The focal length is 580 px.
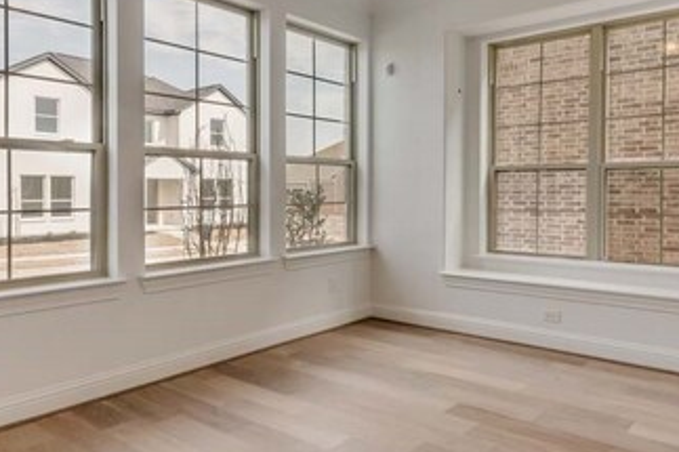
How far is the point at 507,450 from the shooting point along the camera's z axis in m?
2.53

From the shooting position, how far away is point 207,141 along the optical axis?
3.93 meters

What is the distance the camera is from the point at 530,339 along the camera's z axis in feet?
13.4

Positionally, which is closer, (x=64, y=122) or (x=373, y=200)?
(x=64, y=122)

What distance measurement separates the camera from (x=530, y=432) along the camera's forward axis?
8.87 ft

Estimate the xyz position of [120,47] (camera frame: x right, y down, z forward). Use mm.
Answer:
(-1195, -1011, 3357)

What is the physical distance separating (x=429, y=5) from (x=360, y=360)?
2778 mm

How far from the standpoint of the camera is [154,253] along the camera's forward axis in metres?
3.69

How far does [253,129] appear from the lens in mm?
4187

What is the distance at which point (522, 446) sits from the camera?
2.56 m

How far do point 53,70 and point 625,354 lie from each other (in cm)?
374

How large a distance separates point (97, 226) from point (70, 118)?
0.60 metres

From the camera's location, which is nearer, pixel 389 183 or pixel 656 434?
pixel 656 434

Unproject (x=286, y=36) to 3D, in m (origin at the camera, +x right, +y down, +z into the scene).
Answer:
(-0.37, -1.42, 4.31)

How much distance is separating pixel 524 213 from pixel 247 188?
211cm

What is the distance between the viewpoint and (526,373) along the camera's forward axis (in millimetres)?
3506

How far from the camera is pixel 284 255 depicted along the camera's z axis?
170 inches

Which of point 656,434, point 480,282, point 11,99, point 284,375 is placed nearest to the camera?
point 656,434

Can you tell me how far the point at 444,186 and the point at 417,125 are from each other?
1.85 feet

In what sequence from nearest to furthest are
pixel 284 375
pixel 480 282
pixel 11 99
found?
pixel 11 99 < pixel 284 375 < pixel 480 282

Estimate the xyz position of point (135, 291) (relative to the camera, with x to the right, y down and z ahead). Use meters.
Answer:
(-1.13, 0.36, 3.54)

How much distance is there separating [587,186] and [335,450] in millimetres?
2587

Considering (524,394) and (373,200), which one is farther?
(373,200)
